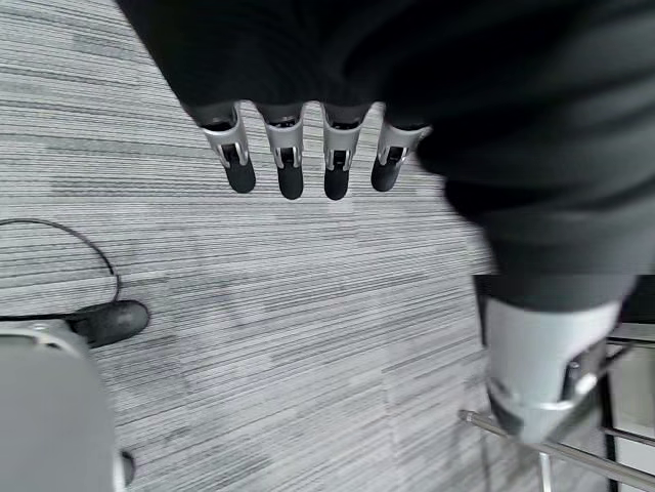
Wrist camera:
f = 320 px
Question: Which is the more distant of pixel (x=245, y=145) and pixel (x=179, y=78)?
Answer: pixel (x=245, y=145)

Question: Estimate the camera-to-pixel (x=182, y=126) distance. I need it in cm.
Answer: 61.3

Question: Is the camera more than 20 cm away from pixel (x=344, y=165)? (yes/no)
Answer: No.

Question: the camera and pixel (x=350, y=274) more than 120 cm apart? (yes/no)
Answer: No.

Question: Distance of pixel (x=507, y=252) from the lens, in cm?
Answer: 10.3

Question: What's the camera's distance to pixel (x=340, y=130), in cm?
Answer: 11.9

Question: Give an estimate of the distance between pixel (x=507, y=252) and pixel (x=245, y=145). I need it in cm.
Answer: 11.4

